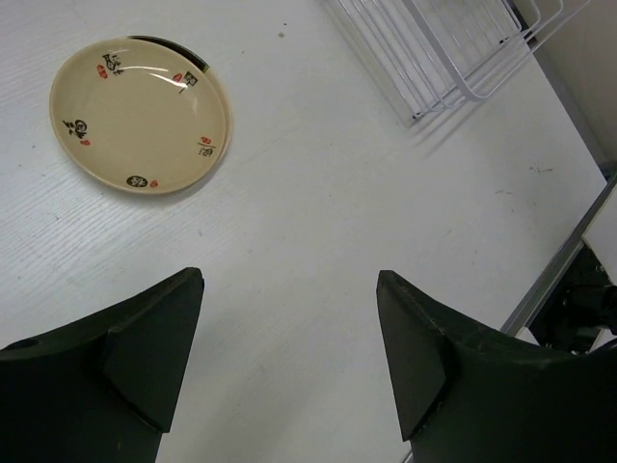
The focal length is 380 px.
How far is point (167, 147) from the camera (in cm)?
37.3
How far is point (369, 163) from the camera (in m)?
0.47
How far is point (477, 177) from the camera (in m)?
0.54
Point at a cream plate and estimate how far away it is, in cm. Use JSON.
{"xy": [140, 111], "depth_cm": 36.9}
